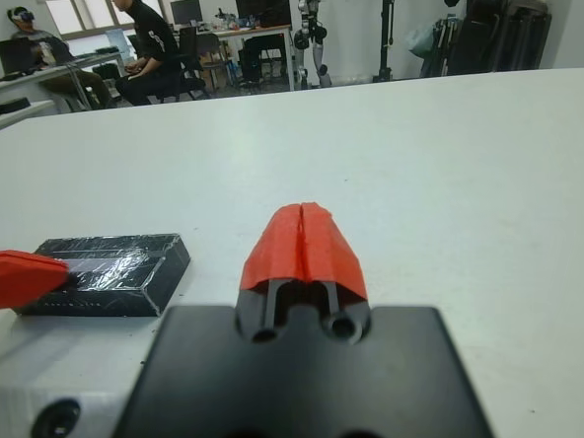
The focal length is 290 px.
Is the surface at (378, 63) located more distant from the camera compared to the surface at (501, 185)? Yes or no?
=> yes
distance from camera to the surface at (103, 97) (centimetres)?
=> 310.9
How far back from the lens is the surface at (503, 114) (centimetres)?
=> 36.2
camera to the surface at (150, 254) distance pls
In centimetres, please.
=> 19.2
